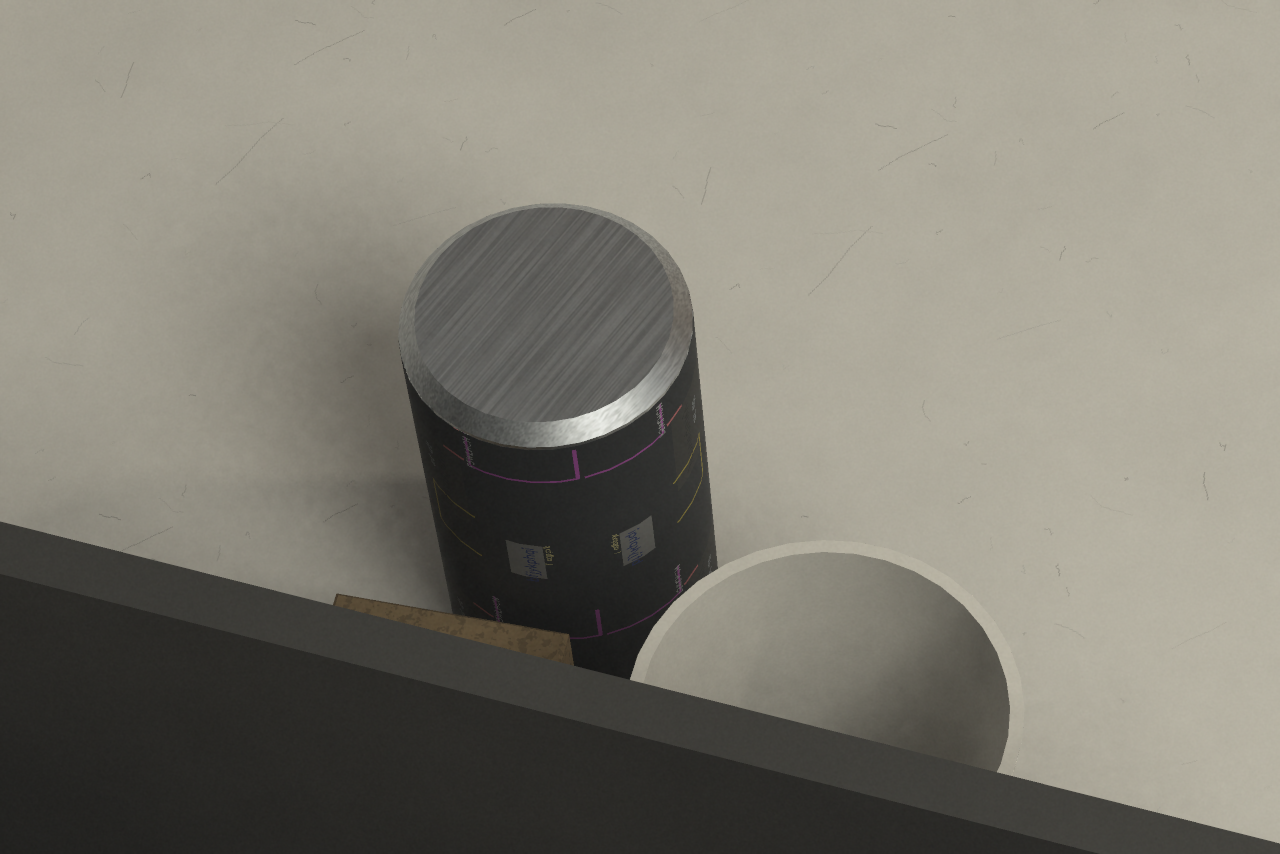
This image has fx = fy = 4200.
**Question:** Give me the range from the camera to the can @ [561, 426]. Report lengths in millimetres. Number only.
**Answer:** 919

**Question:** Estimate how far from the lens point [571, 194] is. Report lengths in millimetres. Number only.
**Answer:** 1103

**Question:** Farther one, point [689, 374] or point [656, 233]?
**Answer:** point [656, 233]

**Question:** I'd like to know the distance between point [689, 374] and the can @ [561, 426]. Report lengths in millimetres. Number only.
**Answer:** 36

**Question:** So how far is point [221, 698] from point [762, 197] (millimetres)? Number only.
**Answer:** 333

